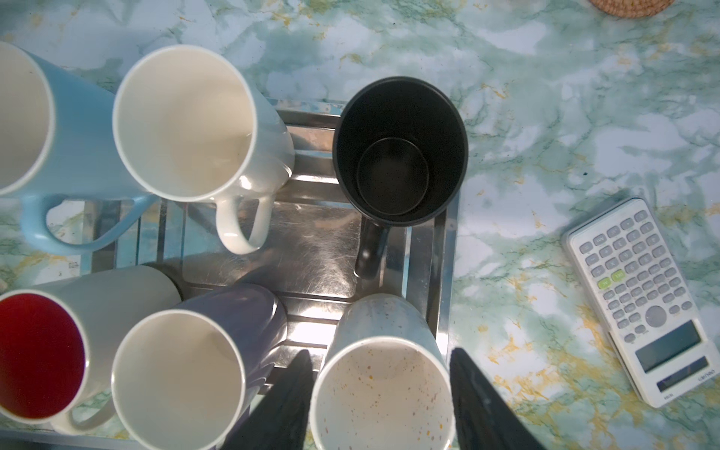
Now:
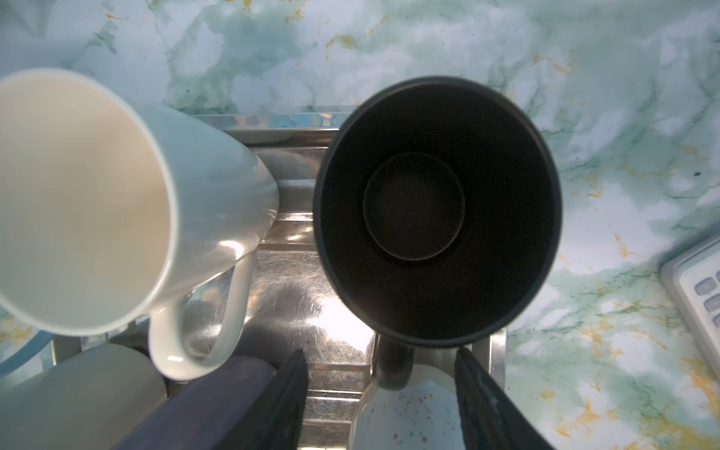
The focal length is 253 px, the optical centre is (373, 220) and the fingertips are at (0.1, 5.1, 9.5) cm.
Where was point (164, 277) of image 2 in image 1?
[235, 179]
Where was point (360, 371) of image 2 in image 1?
[343, 302]
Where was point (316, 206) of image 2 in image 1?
[334, 154]
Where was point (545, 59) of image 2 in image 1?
[488, 87]
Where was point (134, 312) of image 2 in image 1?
[209, 194]
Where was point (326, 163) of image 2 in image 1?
[338, 128]
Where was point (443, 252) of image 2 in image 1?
[411, 210]
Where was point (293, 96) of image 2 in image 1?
[313, 91]
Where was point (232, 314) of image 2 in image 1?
[259, 228]
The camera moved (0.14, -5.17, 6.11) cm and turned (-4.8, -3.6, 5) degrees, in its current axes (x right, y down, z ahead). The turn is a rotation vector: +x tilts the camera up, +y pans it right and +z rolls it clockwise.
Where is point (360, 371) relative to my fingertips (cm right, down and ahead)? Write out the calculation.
In image 1: (343, 302)
Lens distortion: small
Corrected for the turn = (343, 302) rotated by (4.8, 3.6, -5) degrees = (366, 280)
Parallax in y = 280 − 371 = -91 px
Pixels from centre = 280 − 220 = 60 px
Depth = (focal length × move down − pixels from centre × move ahead) ÷ parallax = (253 × (-5.17) − 60 × 6.11) ÷ (-91) = (-1308.01 − 366.6) ÷ (-91) = -1674.61 ÷ (-91) = 18.4 cm
Right of the camera ≈ -1.0 cm
Down from the camera ≈ 10.3 cm
Offset = (right, down, depth) − fingertips = (-1.0, 10.3, 18.4) − (0.1, 5.1, 9.5) = (-1.1, 5.2, 8.9) cm
Is that point where the fingertips would close? no
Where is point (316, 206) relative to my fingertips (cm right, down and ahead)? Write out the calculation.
In image 1: (334, 154)
Lens distortion: small, but non-square pixels can throw off triangulation
Depth by eye ≈ 7.9 cm
Right of the camera = (x − centre x) × depth ÷ focal length = (316 − 373) × 7.9 ÷ 253 = -1.8 cm
Down from the camera = (y − centre y) × depth ÷ focal length = (206 − 220) × 7.9 ÷ 253 = -0.4 cm
Offset = (right, down, depth) − fingertips = (-1.8, -0.4, 7.9) − (0.1, 5.1, 9.5) = (-1.9, -5.5, -1.6) cm
Is that point where the fingertips would close? no
